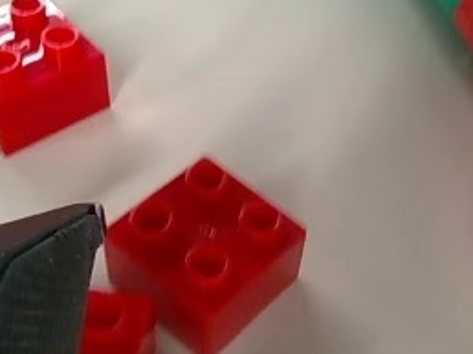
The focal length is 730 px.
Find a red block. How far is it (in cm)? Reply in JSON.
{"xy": [215, 254], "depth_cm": 14.5}
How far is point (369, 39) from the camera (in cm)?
23.2
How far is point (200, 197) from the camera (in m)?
0.156
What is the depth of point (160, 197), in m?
0.156
